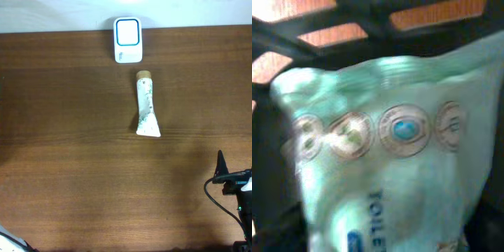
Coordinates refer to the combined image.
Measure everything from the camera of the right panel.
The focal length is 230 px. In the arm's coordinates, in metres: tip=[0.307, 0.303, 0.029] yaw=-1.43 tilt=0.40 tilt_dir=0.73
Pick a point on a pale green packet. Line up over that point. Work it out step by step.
Pale green packet: pixel (392, 168)
Spot straight below the gripper: (390, 207)
Error right in the picture ≈ 0.005 m
Error up in the picture ≈ 0.024 m
Picture right, in the arm's axes = (cos(yaw), sin(yaw)) = (cos(-1.43), sin(-1.43)) = (0.140, -0.990)
Picture up, in the arm's axes = (-sin(yaw), cos(yaw)) = (0.990, 0.140)
Move = error right × picture right + error up × picture up = 0.005 × (0.140, -0.990) + 0.024 × (0.990, 0.140) = (0.024, -0.002) m
Target = tip + move = (0.307, 0.303) + (0.024, -0.002) = (0.331, 0.301) m
Distance to move = √(0.024² + (-0.002)²) = 0.024 m
Lined up already (within 0.02 m)? 0.024 ≥ 0.02, so no
